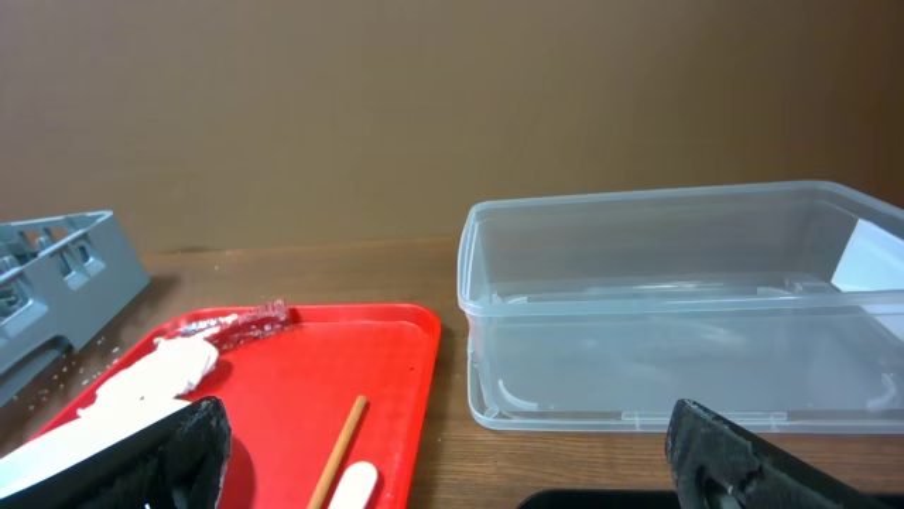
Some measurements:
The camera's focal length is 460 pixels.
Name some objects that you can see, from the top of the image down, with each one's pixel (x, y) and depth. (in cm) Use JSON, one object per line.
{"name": "gray plastic basket", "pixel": [62, 279], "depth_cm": 43.8}
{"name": "clear plastic container", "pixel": [770, 307], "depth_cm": 25.2}
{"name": "crumpled white tissue", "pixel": [177, 366], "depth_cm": 38.2}
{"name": "red plastic tray", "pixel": [287, 396], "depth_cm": 37.3}
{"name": "wooden stick", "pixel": [326, 478], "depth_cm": 29.2}

